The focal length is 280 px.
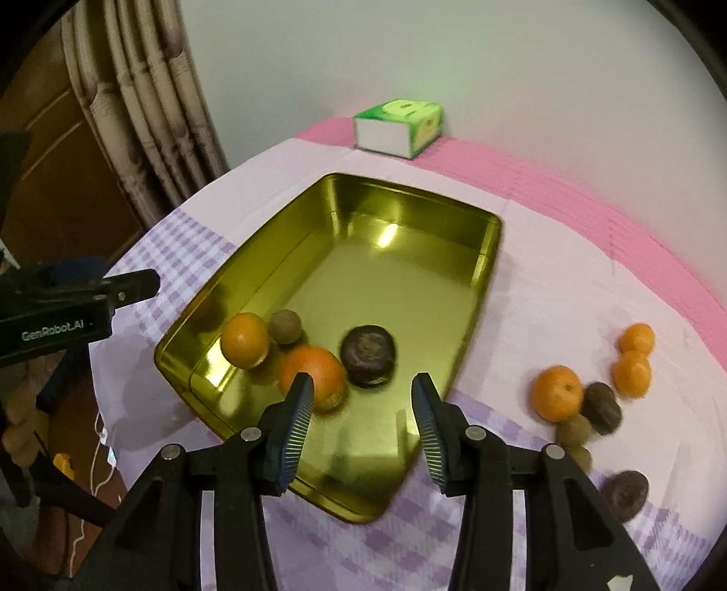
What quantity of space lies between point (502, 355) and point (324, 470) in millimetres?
146

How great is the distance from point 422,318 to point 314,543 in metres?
0.17

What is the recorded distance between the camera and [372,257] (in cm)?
24.5

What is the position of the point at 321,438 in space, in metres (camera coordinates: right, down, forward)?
(-0.026, 0.083, 0.163)

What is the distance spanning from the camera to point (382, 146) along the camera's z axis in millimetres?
362

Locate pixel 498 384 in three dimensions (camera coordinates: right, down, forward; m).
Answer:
(0.094, 0.053, 0.173)

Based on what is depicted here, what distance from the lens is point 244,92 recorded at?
58.7 cm

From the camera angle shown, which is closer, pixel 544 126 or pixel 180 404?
pixel 180 404

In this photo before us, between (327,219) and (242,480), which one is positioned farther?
(327,219)

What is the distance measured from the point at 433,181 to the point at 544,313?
8.44 inches

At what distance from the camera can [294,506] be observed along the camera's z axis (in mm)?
137

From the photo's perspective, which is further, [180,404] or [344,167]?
[344,167]

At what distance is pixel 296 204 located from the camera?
232 millimetres

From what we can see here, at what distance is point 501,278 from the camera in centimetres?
22.4

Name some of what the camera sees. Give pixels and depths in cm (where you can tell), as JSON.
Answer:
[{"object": "shiny gold rectangular metal tray", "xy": [472, 314]}, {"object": "small brown-green round fruit", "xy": [286, 325], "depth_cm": 19.0}, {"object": "counter", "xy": [546, 272], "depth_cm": 22.4}, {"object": "dark brown wrinkled round fruit", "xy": [368, 348], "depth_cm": 17.2}]

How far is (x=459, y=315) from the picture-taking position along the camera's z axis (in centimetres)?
20.5

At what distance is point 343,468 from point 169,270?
0.918 feet

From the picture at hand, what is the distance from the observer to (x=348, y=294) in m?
0.23
